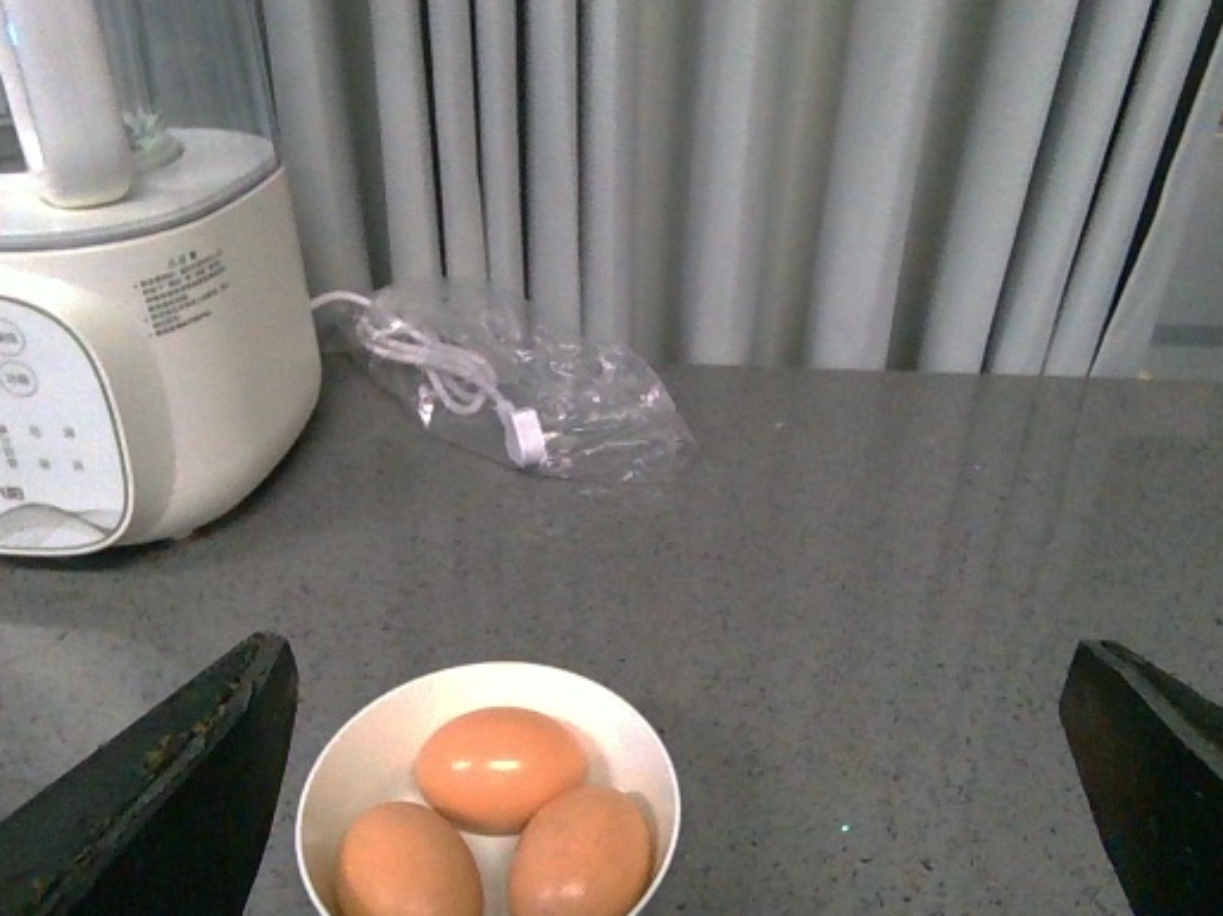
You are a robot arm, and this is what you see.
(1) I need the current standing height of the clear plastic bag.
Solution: 4.8 centimeters
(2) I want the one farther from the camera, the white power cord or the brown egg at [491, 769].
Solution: the white power cord
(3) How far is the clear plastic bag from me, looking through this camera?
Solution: 61.6 centimeters
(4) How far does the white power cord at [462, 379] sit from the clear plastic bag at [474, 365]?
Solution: 1.2 centimeters
